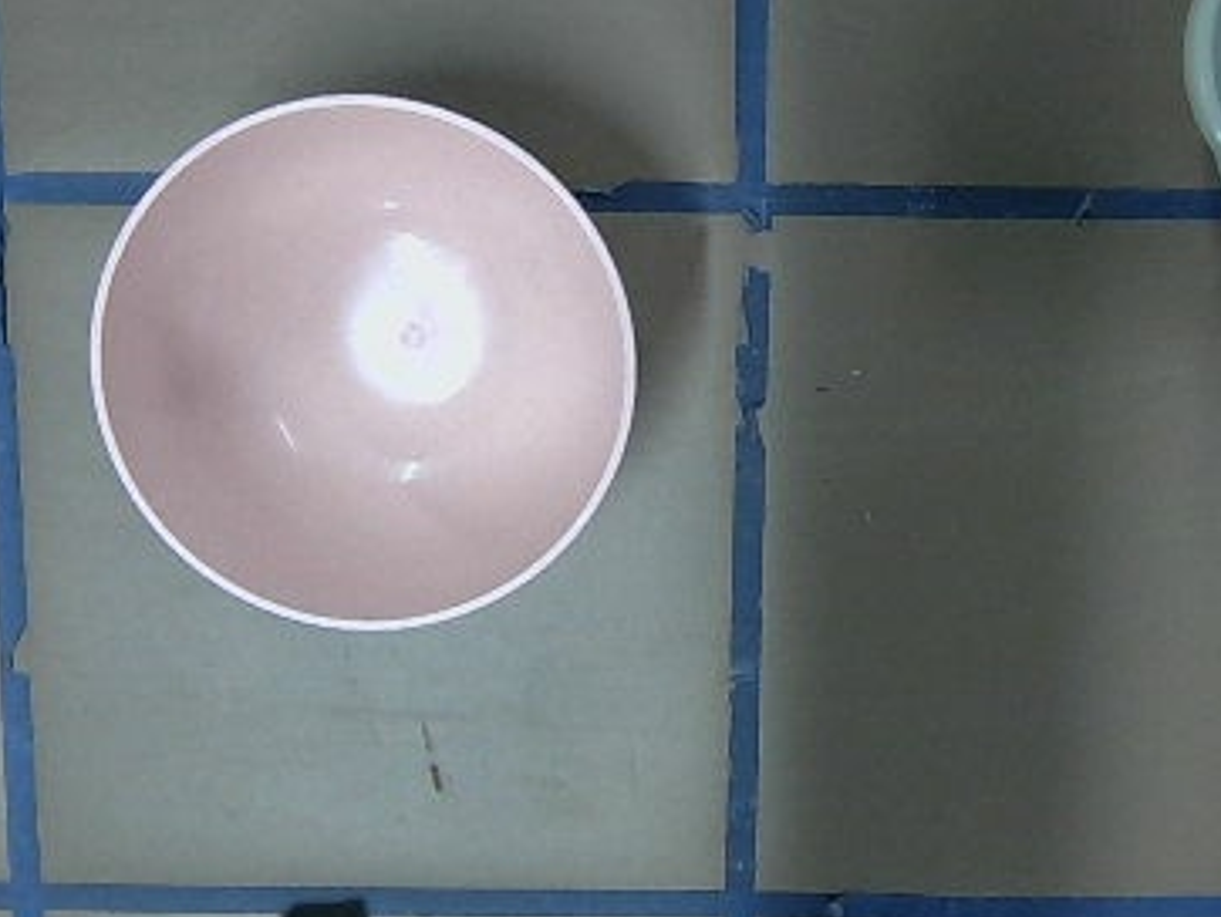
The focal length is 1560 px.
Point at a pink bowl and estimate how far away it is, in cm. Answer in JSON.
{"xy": [365, 328], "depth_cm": 48.8}
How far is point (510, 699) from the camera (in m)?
0.514
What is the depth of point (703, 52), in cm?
48.0
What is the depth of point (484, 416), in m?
0.489
